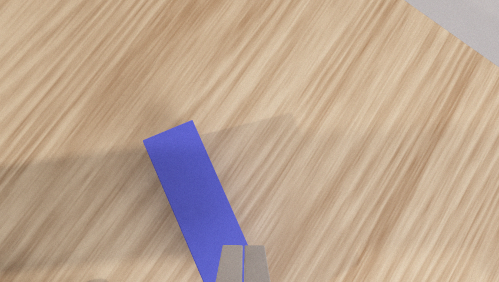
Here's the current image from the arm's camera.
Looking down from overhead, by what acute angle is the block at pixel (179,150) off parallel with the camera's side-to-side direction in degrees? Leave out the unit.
65

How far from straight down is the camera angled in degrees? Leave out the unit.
11

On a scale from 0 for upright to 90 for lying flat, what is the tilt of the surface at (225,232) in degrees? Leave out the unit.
90

